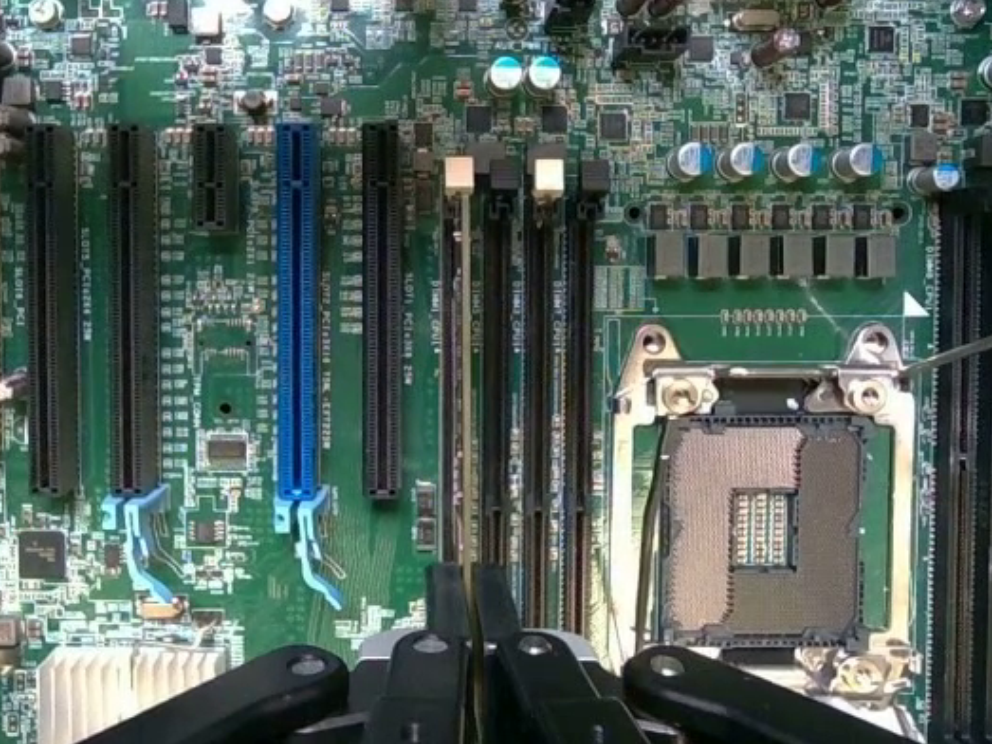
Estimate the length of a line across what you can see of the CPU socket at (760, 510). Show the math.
Actual size ~ 7.8 cm
Endpoints: (609, 509), (914, 513)
Apparent size = sqrt((914 - 609)**2 + (513 - 509)**2) = 305 px
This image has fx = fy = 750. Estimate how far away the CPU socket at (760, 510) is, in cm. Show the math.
Depth = focal length * actual size / apparent size = 750 * 7.8 / 305 = 19.2 cm
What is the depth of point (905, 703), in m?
0.188
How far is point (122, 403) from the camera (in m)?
0.183
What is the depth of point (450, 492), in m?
0.188
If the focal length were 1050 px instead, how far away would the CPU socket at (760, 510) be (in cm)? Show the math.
Depth = focal length * actual size / apparent size = 1050 * 7.8 / 305 = 26.9 cm
